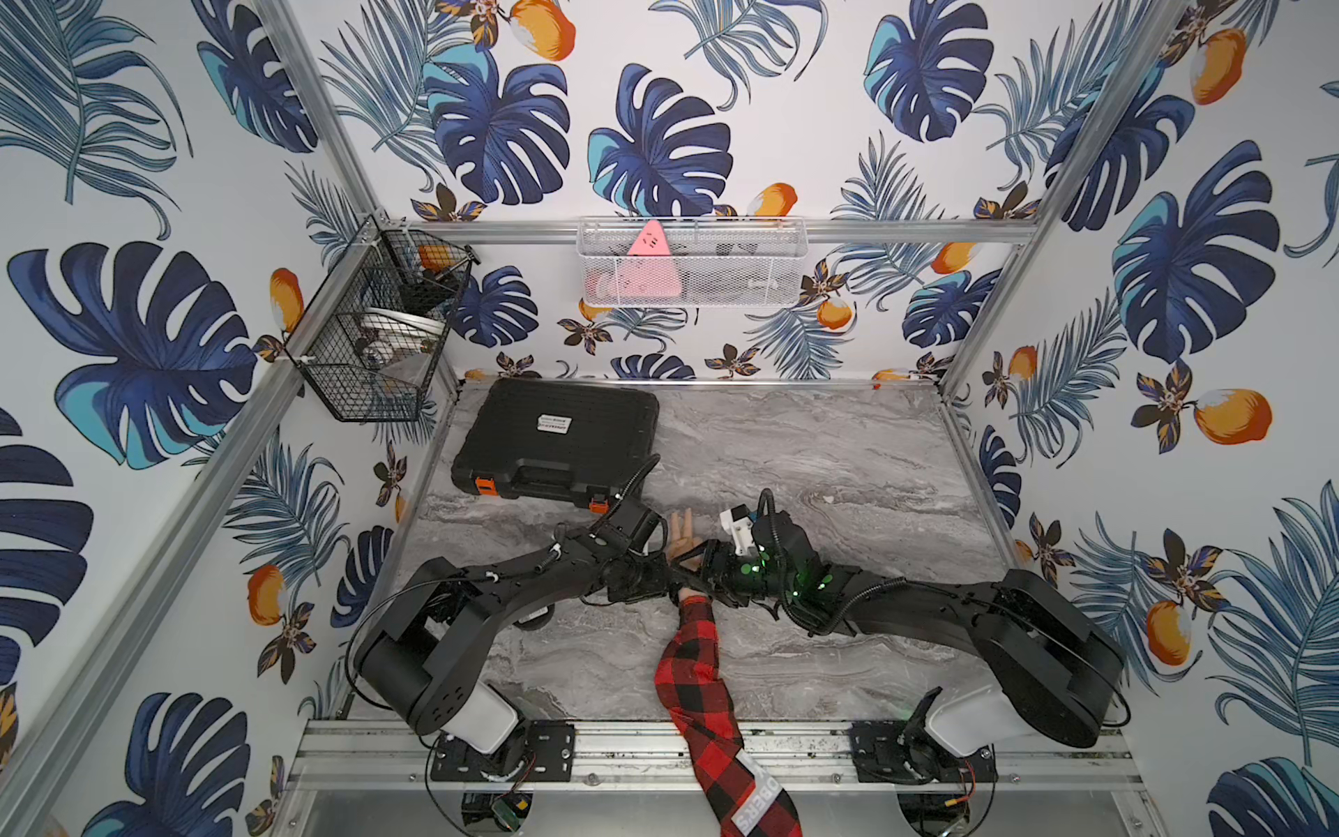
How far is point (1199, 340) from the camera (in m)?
0.662
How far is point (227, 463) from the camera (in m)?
0.606
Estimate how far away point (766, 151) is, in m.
0.859
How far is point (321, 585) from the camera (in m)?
0.820
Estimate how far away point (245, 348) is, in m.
0.668
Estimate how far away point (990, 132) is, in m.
0.837
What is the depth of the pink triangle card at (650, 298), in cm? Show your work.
Actual span ≈ 10.0 cm
Edges: (622, 298), (678, 298)
Span in pixels = 678 - 622 = 56 px
Focal length ≈ 520 px
Depth = focal length * actual span / span in pixels = 520 * 10.0 / 56 = 92.9 cm
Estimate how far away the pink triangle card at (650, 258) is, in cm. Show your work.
Actual span ≈ 13.4 cm
Edges: (650, 219), (650, 298)
Span in pixels = 298 - 219 = 79 px
Depth = focal length * actual span / span in pixels = 520 * 13.4 / 79 = 88.2 cm
